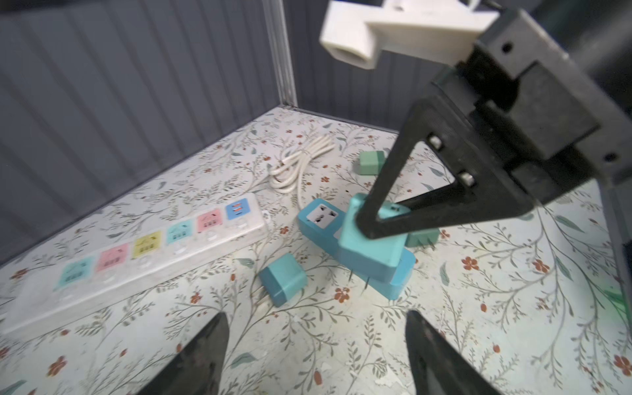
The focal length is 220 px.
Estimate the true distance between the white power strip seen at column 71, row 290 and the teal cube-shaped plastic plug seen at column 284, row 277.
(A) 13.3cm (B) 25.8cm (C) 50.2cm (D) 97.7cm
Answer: B
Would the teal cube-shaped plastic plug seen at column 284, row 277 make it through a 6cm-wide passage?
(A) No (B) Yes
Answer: B
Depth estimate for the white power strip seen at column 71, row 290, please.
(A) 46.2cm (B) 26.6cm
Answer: B
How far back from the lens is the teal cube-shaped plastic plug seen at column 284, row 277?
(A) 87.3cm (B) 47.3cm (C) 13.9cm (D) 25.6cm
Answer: D
